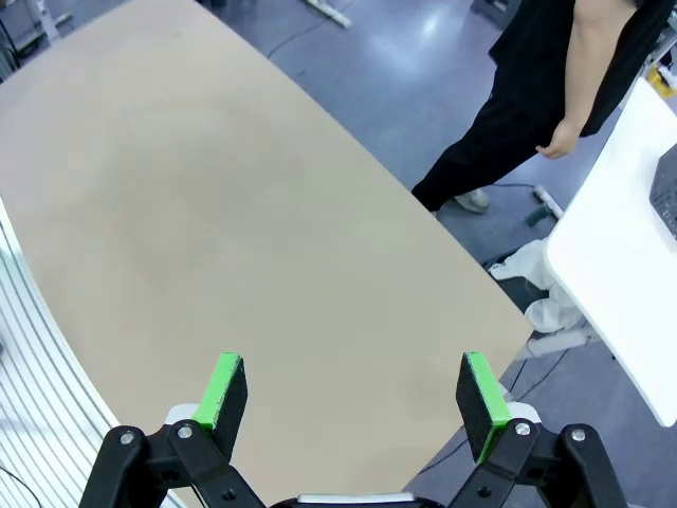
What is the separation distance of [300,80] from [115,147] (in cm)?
146.3

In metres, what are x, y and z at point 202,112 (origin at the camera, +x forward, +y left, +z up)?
(0.638, 0.255, 0.277)

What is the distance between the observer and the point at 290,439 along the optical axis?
496 mm

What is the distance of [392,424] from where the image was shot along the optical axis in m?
0.526

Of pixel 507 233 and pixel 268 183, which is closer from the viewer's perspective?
pixel 268 183

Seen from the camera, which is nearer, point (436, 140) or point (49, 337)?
point (49, 337)

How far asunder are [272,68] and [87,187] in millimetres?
426

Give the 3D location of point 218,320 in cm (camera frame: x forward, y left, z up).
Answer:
(53.2, 17.7, -8.2)

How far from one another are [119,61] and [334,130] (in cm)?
51.0

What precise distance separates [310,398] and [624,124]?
117.8cm

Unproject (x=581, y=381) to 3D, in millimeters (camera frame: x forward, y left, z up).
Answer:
(1554, -1176, -579)

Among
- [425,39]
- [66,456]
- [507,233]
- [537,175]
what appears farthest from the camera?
[425,39]

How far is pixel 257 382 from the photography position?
0.514m

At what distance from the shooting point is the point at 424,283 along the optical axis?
23.89 inches

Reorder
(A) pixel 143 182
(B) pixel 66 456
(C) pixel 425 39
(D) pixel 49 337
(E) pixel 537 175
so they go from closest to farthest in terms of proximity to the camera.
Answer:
(B) pixel 66 456, (D) pixel 49 337, (A) pixel 143 182, (E) pixel 537 175, (C) pixel 425 39

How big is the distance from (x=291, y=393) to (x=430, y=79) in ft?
6.655

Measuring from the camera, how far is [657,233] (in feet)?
2.553

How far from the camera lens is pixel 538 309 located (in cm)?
115.4

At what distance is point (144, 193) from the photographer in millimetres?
571

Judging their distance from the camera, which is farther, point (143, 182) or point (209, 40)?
point (209, 40)

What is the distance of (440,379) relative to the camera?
560 mm

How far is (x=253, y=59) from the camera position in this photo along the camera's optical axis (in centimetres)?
69.9

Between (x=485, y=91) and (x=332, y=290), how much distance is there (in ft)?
6.754
